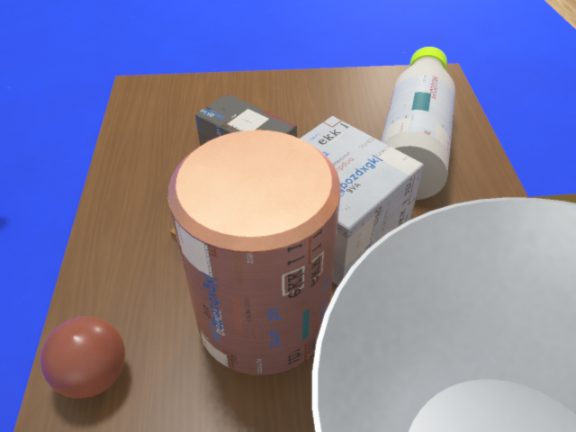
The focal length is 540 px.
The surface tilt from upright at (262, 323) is 0°.
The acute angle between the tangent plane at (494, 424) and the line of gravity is 90°.
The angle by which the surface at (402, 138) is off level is 24°.
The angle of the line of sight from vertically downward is 43°.
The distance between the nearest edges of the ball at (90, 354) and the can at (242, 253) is 1.5 in.
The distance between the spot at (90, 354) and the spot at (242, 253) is 4.0 in.
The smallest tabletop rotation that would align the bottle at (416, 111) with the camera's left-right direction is 75°.
